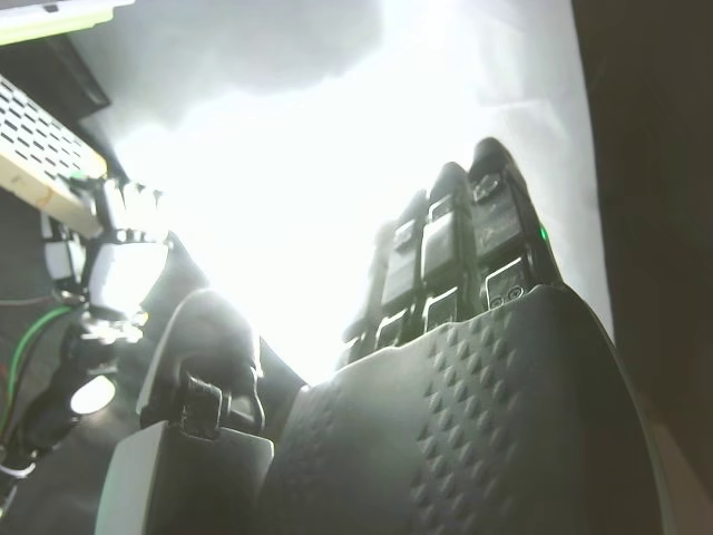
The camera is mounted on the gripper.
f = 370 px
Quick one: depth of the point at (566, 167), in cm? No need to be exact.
28 cm from the camera.

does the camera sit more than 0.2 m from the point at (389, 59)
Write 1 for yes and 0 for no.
1

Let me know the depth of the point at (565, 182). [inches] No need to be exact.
It's roughly 11 in from the lens.

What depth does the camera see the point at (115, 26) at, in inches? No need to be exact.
Its depth is about 17 in.

